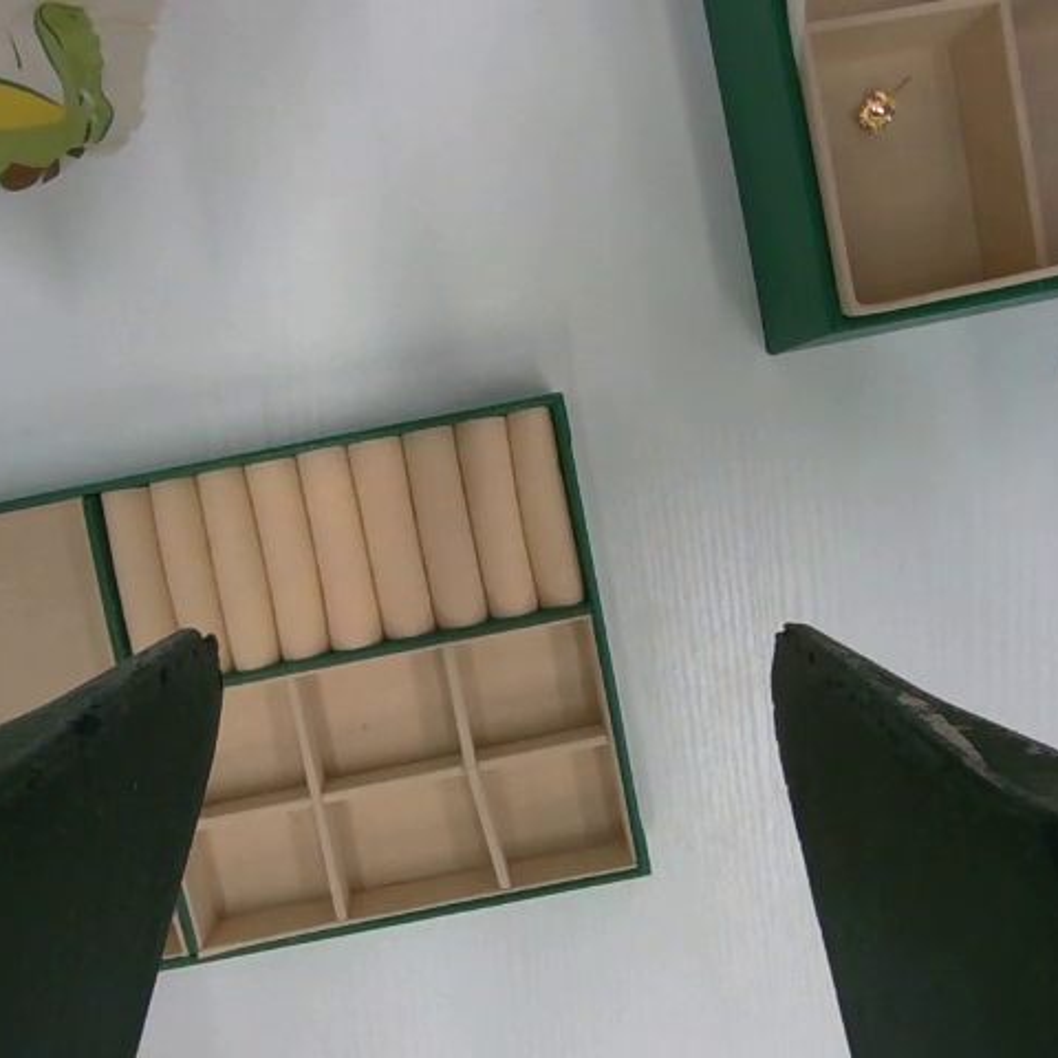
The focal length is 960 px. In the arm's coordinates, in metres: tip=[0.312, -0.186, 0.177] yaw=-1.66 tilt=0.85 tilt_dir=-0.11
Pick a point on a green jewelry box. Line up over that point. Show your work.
Green jewelry box: at (375, 556)
Going straight down, the gripper lands at: (486, 577)
Error right in the image ~ -0.034 m
Error up in the image ~ 0.006 m
Image right, in the arm's axes = (cos(yaw), sin(yaw)) = (cos(-1.66), sin(-1.66)) = (-0.089, -0.996)
Image up, in the arm's axes = (-sin(yaw), cos(yaw)) = (0.996, -0.089)
Move = error right * image right + error up * image up = -0.034 * (-0.089, -0.996) + 0.006 * (0.996, -0.089) = (0.009, 0.033) m
Goal = tip + move = (0.312, -0.186) + (0.009, 0.033) = (0.321, -0.153) m
Distance to move = sqrt(0.009**2 + 0.033**2) = 0.034 m
Lined up already (within 0.02 m)? 0.034 >= 0.02, so no
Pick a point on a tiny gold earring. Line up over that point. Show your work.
Tiny gold earring: at (876, 111)
Going straight down, the gripper lands at: (486, 577)
Error right in the image ~ 0.125 m
Error up in the image ~ 0.147 m
Image right, in the arm's axes = (cos(yaw), sin(yaw)) = (cos(-1.66), sin(-1.66)) = (-0.089, -0.996)
Image up, in the arm's axes = (-sin(yaw), cos(yaw)) = (0.996, -0.089)
Move = error right * image right + error up * image up = 0.125 * (-0.089, -0.996) + 0.147 * (0.996, -0.089) = (0.135, -0.138) m
Goal = tip + move = (0.312, -0.186) + (0.135, -0.138) = (0.447, -0.324) m
Distance to move = sqrt(0.135**2 + (-0.138)**2) = 0.193 m
Lined up already (within 0.02 m)? 0.193 >= 0.02, so no
